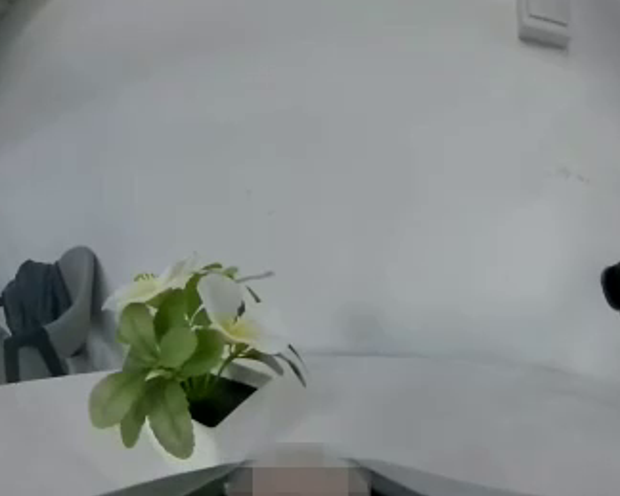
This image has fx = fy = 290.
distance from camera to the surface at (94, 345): 0.930 m.
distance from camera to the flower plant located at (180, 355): 0.127 m.
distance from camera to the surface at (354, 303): 0.541 m.
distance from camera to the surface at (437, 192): 0.481 m.
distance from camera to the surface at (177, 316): 0.134 m.
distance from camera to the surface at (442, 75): 0.466 m.
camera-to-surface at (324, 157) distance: 0.553 m.
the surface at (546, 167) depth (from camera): 0.410 m.
